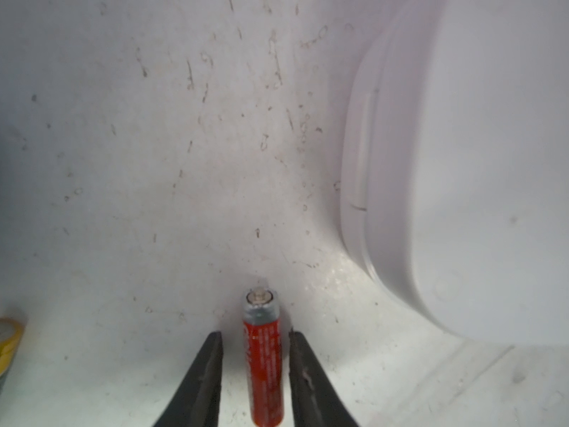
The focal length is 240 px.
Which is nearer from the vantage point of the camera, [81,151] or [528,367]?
[81,151]

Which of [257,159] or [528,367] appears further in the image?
[528,367]

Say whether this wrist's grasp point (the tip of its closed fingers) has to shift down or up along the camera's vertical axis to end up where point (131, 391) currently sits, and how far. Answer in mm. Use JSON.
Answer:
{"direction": "down", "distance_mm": 20}

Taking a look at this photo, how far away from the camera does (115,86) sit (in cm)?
7.5

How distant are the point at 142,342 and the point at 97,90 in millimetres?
90

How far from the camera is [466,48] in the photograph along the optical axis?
52 mm

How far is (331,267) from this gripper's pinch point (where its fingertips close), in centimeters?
4.1

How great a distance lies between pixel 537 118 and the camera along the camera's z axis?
0.057m

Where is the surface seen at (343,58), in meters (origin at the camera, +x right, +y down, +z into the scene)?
(0.020, -0.050, 0.085)

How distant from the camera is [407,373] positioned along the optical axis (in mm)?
112

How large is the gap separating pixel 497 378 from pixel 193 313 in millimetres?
138

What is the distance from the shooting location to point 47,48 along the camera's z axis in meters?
0.070

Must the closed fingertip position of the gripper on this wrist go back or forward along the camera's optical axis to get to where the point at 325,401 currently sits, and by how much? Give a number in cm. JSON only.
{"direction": "back", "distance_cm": 3.0}

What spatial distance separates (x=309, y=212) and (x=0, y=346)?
118 millimetres

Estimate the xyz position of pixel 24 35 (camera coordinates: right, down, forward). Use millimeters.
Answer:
(-84, -54, 68)

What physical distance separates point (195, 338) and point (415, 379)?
97 millimetres

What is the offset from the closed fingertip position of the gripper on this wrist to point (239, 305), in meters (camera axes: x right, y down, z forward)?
(-0.008, -0.014, 0.000)

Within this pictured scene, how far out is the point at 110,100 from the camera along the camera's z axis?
7.5cm

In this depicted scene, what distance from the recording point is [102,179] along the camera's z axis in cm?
7.9

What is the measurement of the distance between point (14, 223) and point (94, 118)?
0.047m

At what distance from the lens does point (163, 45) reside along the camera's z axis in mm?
75

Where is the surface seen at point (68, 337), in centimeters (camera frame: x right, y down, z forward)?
(-8.6, 4.6, 8.6)

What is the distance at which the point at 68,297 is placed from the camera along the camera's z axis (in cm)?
8.4

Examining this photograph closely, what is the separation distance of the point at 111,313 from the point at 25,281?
0.033 m
